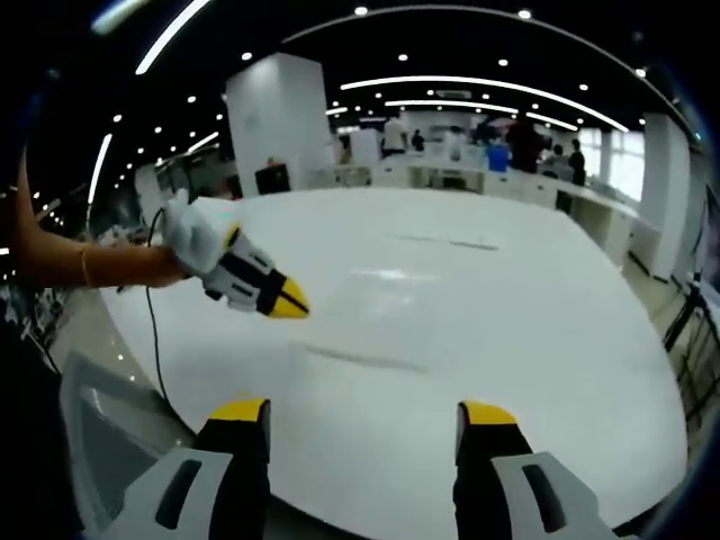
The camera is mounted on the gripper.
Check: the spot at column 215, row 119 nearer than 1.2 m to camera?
Nope.

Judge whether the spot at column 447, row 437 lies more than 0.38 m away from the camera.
Nope.

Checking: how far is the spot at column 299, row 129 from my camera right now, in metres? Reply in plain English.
The camera sees the spot at column 299, row 129 at a depth of 2.21 m.

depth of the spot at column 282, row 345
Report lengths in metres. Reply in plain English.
The distance from the camera to the spot at column 282, row 345 comes out to 0.32 m.

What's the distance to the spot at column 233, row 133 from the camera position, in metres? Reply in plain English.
The z-distance from the camera to the spot at column 233, row 133 is 2.09 m.

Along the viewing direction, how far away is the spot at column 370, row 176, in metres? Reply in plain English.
From where the picture was taken, the spot at column 370, row 176 is about 2.17 m away.

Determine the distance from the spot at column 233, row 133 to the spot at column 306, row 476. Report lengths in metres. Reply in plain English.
Going straight from the spot at column 233, row 133 to the spot at column 306, row 476 covers 3.12 m.

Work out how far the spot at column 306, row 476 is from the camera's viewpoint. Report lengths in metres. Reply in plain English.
The spot at column 306, row 476 has a depth from the camera of 0.17 m.

